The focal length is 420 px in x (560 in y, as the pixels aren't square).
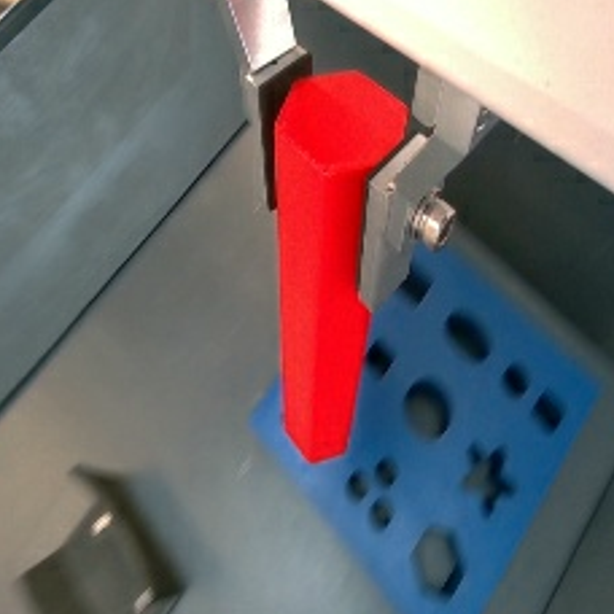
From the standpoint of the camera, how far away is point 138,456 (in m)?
0.455

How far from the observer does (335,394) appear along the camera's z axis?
210mm

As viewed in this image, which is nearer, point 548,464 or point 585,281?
point 548,464

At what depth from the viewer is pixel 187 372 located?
474 mm

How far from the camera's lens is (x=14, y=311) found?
478 millimetres

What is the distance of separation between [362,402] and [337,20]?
32.0cm

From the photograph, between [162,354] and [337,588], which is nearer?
[337,588]

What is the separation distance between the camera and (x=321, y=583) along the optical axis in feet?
1.304

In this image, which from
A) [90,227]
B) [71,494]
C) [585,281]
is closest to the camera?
[585,281]

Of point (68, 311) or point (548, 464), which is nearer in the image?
point (548, 464)

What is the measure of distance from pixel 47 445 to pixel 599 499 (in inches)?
22.59

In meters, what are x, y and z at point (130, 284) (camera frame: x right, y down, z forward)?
(-0.216, -0.021, 0.516)

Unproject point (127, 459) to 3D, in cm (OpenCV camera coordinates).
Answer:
(-19.5, 12.4, 45.5)

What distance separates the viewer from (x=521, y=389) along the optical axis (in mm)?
390

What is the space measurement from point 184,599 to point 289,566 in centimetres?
10.7

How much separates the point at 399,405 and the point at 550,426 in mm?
142

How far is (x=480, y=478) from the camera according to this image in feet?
1.319

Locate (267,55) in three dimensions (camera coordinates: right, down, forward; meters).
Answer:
(-0.012, -0.057, 0.127)

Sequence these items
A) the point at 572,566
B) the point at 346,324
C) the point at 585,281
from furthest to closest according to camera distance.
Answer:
the point at 585,281
the point at 572,566
the point at 346,324

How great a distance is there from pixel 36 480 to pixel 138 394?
0.130 meters

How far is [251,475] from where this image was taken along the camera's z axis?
0.434 metres

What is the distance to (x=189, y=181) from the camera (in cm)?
53.9

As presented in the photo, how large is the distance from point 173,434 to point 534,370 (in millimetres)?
366
